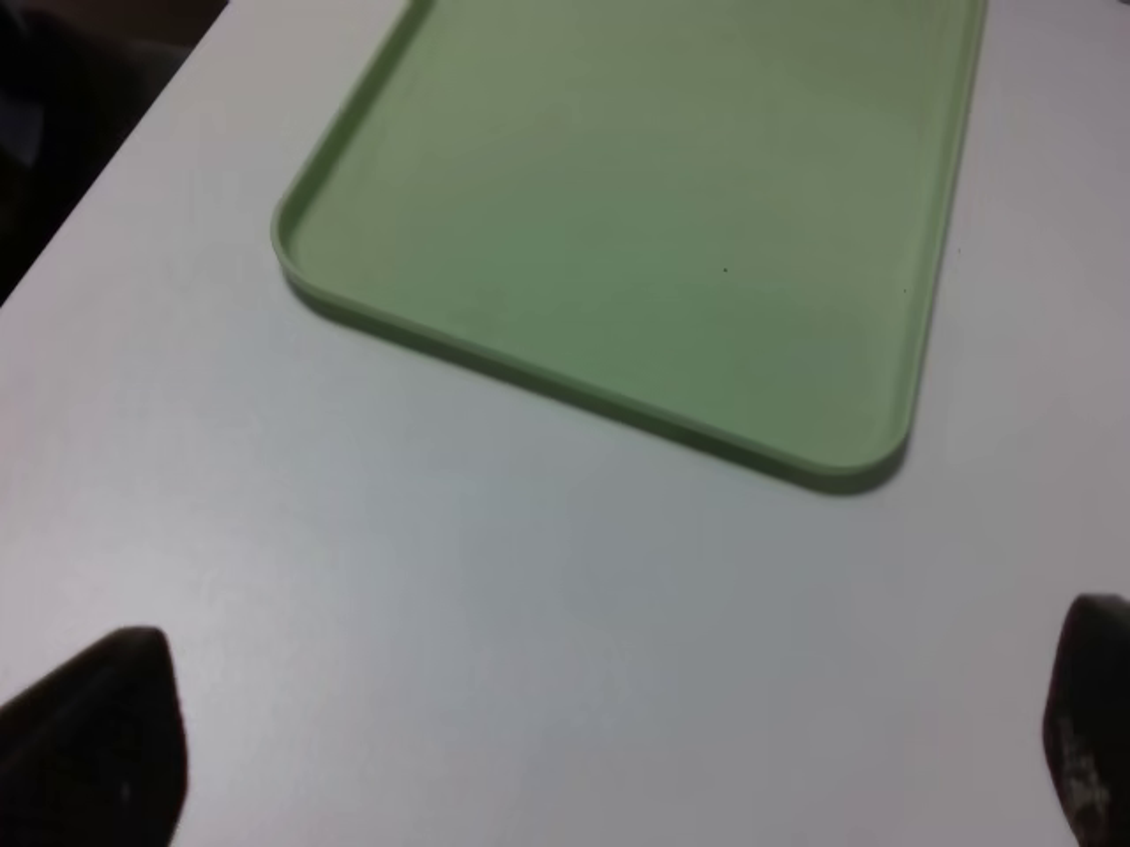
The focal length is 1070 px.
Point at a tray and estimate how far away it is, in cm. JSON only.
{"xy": [671, 212], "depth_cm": 45.9}
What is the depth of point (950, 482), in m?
0.410
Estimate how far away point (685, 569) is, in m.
0.379
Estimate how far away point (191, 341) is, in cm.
40.2
